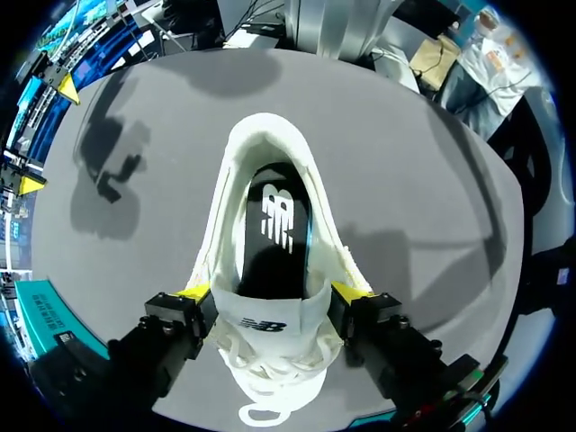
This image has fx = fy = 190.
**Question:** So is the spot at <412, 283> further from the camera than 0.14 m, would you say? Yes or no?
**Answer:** Yes.

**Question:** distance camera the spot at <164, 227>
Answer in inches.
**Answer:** Approximately 8 in.

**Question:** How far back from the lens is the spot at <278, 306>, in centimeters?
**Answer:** Close to 9 cm.

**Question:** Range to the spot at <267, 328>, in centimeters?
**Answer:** I'd say 9 cm.

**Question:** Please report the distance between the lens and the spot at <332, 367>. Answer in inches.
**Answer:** That's 7 in.

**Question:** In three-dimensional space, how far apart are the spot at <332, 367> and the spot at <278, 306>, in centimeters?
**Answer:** Estimated: 19 cm.

